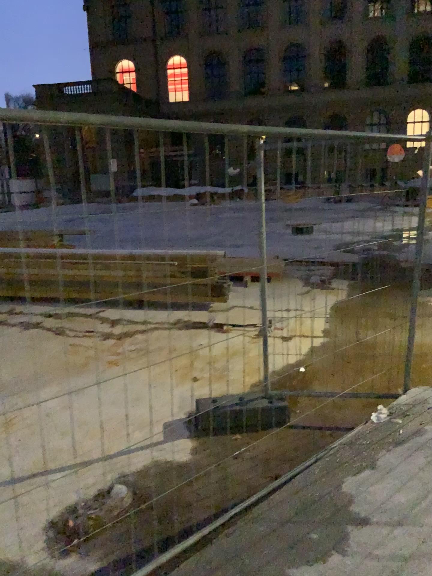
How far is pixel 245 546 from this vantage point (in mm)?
2057

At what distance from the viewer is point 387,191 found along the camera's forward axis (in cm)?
289

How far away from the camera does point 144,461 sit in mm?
3059

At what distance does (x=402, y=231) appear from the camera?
297 cm

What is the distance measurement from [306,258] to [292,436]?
1239mm

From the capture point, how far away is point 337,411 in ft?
10.8

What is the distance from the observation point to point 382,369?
326cm

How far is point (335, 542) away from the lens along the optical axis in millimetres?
2041

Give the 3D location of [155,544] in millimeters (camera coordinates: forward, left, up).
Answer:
(2301, 287, -1264)

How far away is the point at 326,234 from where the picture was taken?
101 inches

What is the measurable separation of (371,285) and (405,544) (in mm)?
1466

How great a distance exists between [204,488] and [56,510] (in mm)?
802

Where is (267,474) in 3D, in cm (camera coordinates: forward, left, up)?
(275, -30, -111)

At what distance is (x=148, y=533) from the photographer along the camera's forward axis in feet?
7.82

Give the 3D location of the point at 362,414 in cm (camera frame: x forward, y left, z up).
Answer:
(326, -100, -90)
